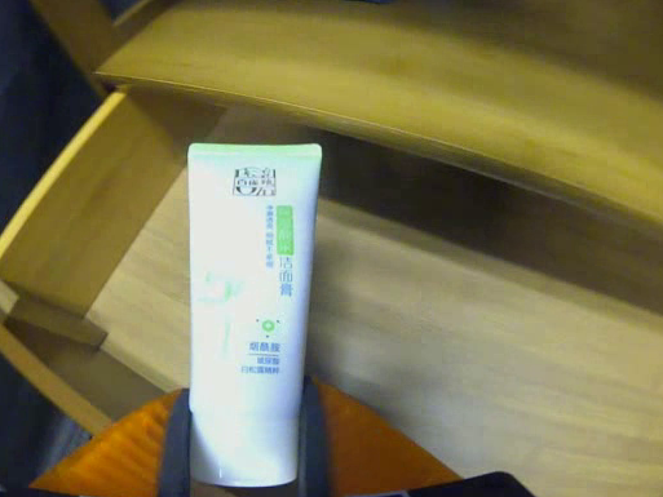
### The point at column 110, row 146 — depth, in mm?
263 millimeters.

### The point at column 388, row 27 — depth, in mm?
240 millimeters.

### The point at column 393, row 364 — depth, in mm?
265 millimeters.

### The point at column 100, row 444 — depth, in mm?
91 millimeters.

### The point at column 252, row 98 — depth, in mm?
220 millimeters.

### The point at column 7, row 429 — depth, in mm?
611 millimeters.

